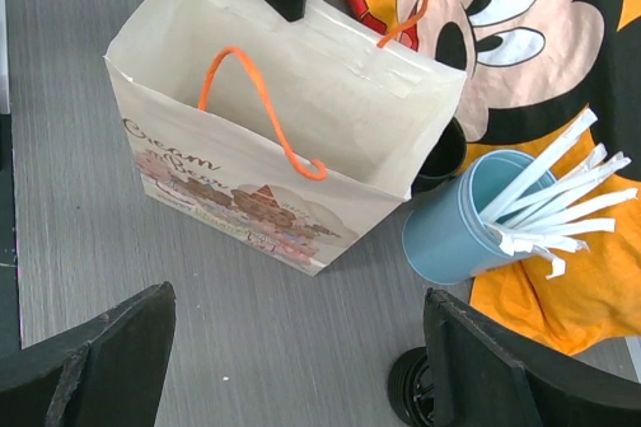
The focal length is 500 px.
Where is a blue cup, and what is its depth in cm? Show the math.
Location: (448, 240)
Opposite edges: (458, 177), (492, 267)
Size in the image = √((492 - 458)² + (267 - 177)²) = 96 px
Real size ≈ 10.0 cm
Distance from the camera = focal length · real size / size in the image = 500 · 10.0 / 96 = 52.1 cm
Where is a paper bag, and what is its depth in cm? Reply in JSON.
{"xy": [365, 109], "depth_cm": 39.2}
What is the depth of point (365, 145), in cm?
42.1
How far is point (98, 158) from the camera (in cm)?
54.8
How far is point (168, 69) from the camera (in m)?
0.373
